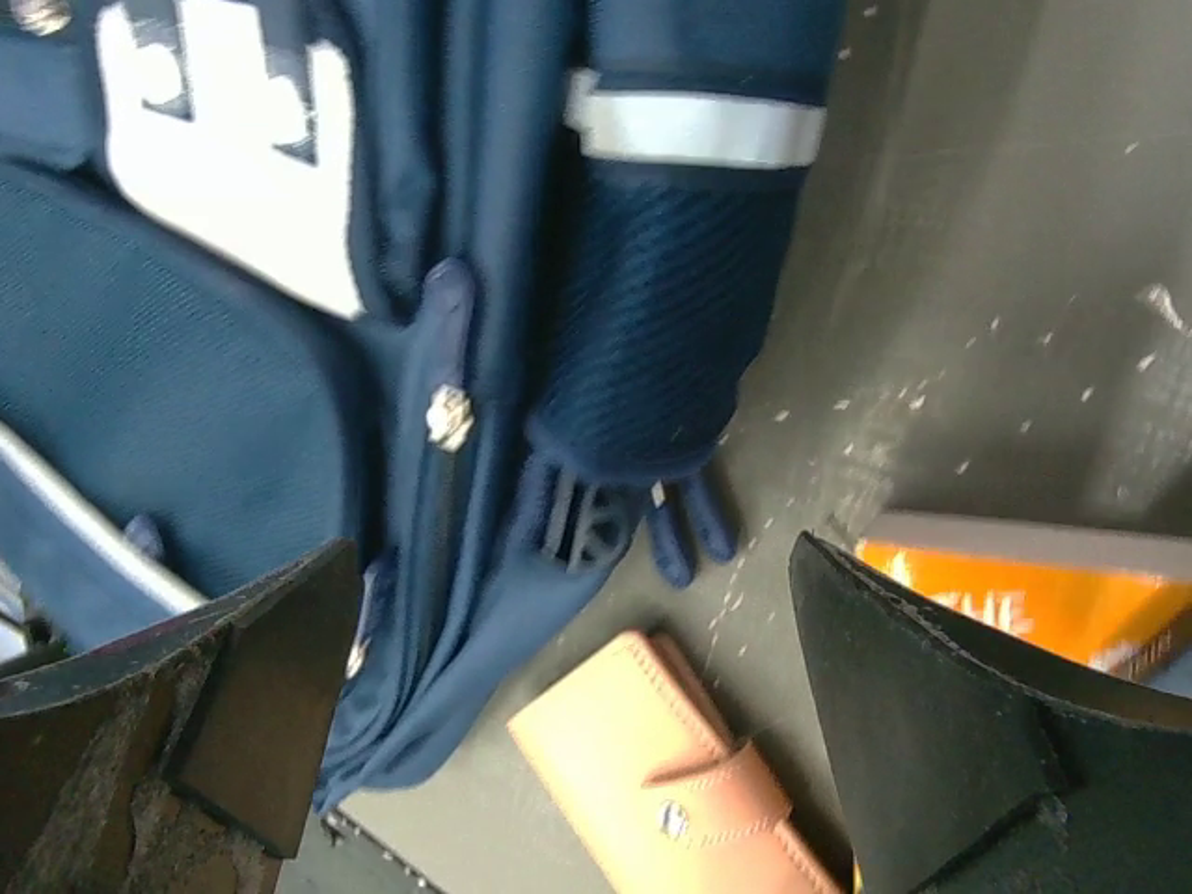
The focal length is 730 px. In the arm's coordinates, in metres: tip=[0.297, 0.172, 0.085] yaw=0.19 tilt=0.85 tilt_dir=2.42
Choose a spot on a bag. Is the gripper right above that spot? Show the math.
Bag: at (328, 287)
Going straight down, the gripper lands at: (706, 485)
Error right in the picture ~ -0.078 m
Error up in the picture ~ 0.052 m
Picture right, in the arm's axes = (cos(yaw), sin(yaw)) = (cos(0.19), sin(0.19)) = (0.982, 0.189)
Picture up, in the arm's axes = (-sin(yaw), cos(yaw)) = (-0.189, 0.982)
Move = error right * picture right + error up * picture up = -0.078 * (0.982, 0.189) + 0.052 * (-0.189, 0.982) = (-0.086, 0.036) m
New position = tip + move = (0.297, 0.172) + (-0.086, 0.036) = (0.211, 0.208) m
Distance to move = sqrt((-0.086)**2 + 0.036**2) = 0.093 m
Lined up (within 0.02 m)? 0.093 >= 0.02, so no
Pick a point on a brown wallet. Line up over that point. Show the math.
Brown wallet: at (680, 811)
Going straight down, the gripper lands at: (706, 485)
Error right in the picture ~ 0.002 m
Error up in the picture ~ -0.098 m
Picture right, in the arm's axes = (cos(yaw), sin(yaw)) = (cos(0.19), sin(0.19)) = (0.982, 0.189)
Picture up, in the arm's axes = (-sin(yaw), cos(yaw)) = (-0.189, 0.982)
Move = error right * picture right + error up * picture up = 0.002 * (0.982, 0.189) + (-0.098) * (-0.189, 0.982) = (0.020, -0.096) m
New position = tip + move = (0.297, 0.172) + (0.020, -0.096) = (0.317, 0.076) m
Distance to move = sqrt(0.020**2 + (-0.096)**2) = 0.098 m
Lined up already (within 0.02 m)? 0.098 >= 0.02, so no
